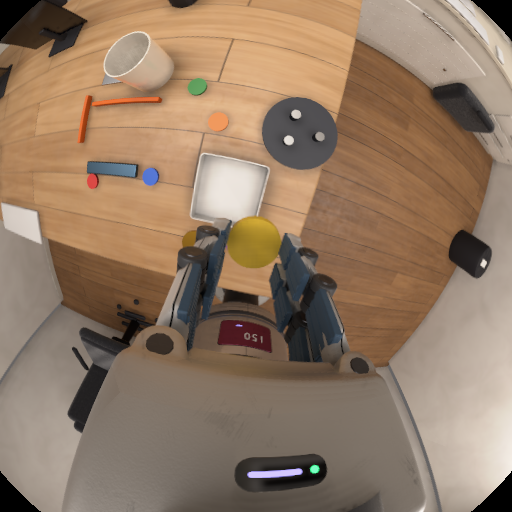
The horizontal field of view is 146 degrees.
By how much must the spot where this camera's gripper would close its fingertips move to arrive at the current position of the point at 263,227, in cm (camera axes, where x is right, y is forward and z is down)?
(0.9, 0.6, -2.8)

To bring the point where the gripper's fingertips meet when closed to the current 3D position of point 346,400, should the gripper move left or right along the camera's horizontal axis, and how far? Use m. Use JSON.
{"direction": "right", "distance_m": 0.027}

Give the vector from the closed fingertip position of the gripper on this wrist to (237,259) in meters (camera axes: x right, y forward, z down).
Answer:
(-0.012, 0.018, -0.003)

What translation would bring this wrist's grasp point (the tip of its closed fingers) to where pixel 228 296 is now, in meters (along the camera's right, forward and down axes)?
(-0.110, 0.662, 0.160)

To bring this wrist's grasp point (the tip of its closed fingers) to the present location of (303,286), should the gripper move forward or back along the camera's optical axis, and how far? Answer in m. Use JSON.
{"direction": "back", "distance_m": 0.040}

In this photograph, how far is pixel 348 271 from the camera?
141.6cm

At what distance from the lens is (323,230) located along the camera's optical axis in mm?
1270

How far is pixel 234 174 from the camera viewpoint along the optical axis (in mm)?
423

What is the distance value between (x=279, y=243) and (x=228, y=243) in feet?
0.134

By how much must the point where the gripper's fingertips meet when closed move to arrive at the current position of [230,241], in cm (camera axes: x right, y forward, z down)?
(-1.7, 1.1, -1.8)

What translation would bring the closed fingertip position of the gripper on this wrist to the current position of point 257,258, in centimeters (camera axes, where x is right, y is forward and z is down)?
(0.5, 1.8, -0.4)

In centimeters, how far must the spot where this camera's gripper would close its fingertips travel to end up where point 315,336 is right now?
7.8

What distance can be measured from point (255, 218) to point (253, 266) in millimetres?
42

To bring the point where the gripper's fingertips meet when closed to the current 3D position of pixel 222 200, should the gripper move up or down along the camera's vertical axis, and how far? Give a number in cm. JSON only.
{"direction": "up", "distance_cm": 13.4}

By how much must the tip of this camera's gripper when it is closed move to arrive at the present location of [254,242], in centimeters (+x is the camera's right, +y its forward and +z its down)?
(0.2, 1.2, -1.7)

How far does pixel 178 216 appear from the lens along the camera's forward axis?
46.8cm

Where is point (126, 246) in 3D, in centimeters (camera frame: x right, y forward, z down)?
(-37.6, 50.2, -2.8)

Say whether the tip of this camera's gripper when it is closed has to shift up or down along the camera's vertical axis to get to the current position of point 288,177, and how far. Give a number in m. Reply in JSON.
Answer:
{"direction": "up", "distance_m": 0.184}

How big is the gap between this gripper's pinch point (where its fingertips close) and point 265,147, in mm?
350

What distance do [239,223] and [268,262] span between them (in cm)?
4.2
